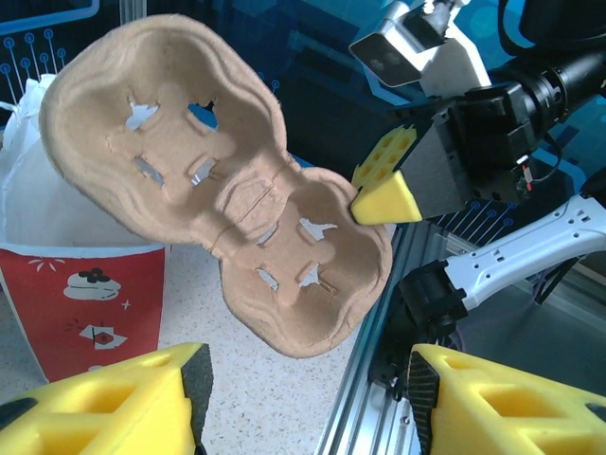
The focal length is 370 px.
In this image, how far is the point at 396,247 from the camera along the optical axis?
72.7cm

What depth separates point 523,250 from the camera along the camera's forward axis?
0.454m

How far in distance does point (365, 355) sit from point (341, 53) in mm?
532

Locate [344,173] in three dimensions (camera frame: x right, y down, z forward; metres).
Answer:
(0.093, -0.119, 0.832)

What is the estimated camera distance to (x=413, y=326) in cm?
52.4

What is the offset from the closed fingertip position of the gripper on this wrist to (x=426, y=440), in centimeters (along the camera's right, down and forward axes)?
(2.7, 1.4, -1.1)

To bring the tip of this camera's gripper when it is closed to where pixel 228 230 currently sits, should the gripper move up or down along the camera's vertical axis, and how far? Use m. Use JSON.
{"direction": "up", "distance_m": 0.032}

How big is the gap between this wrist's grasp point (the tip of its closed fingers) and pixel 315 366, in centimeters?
45.0

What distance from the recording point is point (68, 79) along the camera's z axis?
16.3cm

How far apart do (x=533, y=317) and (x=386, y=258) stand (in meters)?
0.628

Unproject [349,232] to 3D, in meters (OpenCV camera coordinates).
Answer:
(0.031, 0.004, 0.244)

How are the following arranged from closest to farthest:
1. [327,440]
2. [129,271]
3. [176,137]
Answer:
[176,137]
[129,271]
[327,440]

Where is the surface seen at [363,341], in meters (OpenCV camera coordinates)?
(0.092, 0.175, 0.562)

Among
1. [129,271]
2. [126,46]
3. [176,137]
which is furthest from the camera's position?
[129,271]

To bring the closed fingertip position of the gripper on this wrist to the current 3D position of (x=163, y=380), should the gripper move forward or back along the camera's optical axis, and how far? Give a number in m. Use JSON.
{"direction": "back", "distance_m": 0.023}

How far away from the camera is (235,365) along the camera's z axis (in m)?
0.482

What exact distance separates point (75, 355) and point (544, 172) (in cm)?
71.7

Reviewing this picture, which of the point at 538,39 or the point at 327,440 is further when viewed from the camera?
the point at 327,440

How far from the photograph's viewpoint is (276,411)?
1.502 ft

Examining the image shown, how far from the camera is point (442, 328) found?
477 millimetres

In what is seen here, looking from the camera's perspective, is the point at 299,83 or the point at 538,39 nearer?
the point at 538,39

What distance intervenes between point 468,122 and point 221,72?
14.7 cm

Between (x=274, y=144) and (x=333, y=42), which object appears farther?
(x=333, y=42)

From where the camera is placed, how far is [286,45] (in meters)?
0.715

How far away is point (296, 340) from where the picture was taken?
0.736 ft

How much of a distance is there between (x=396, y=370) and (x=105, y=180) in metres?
0.485

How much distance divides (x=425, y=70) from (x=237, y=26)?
61.4cm
